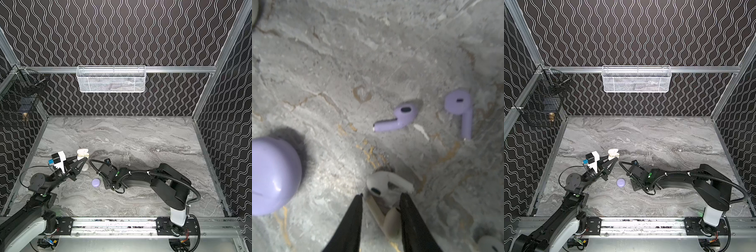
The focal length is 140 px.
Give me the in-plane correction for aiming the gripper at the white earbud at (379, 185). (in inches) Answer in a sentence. Depth aside, aligning with the white earbud at (379, 185) needs a move of 0.0 in left and 0.5 in up.
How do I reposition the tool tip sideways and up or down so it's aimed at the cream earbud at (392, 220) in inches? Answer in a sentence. Getting the TCP in line with the cream earbud at (392, 220) takes 0.3 in right and 0.2 in down.
